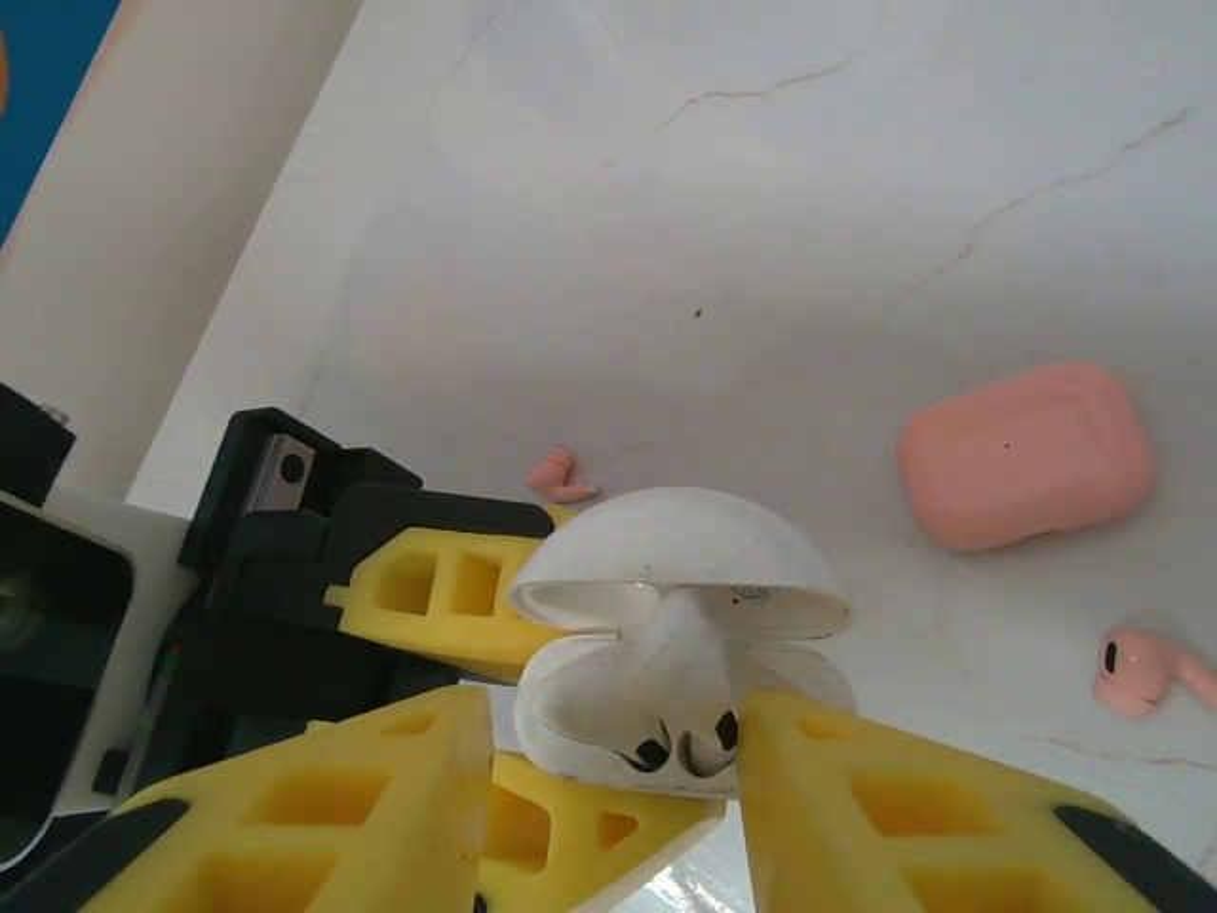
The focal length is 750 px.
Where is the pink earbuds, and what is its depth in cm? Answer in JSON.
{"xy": [1141, 670], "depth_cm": 17.4}
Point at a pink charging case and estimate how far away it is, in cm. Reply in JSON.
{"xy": [1027, 453], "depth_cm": 19.6}
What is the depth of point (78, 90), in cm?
55.2
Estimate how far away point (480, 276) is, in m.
0.397
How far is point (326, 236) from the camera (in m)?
0.518
